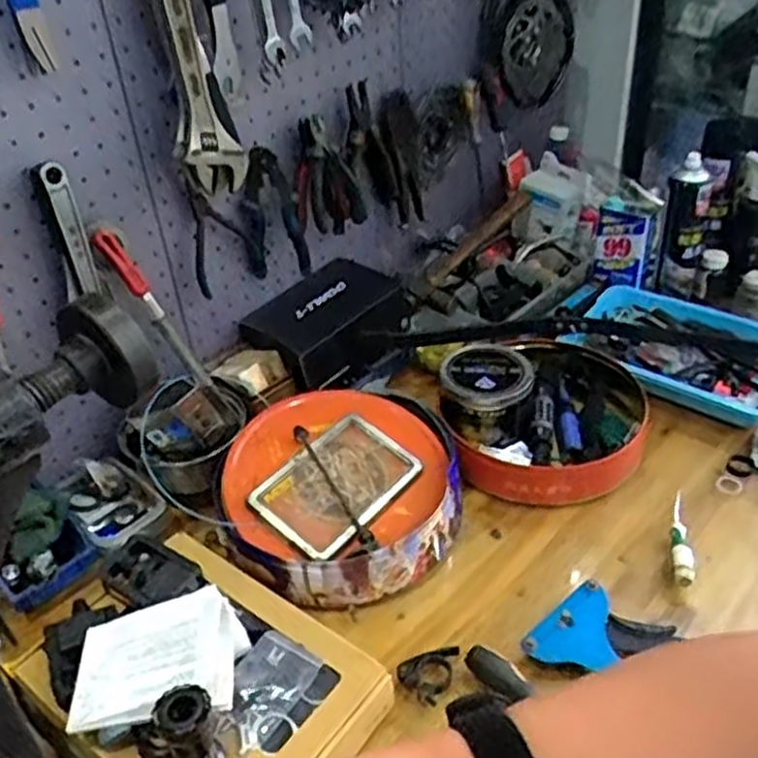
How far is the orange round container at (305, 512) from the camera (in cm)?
92.0
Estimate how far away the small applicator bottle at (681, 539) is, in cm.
89.3
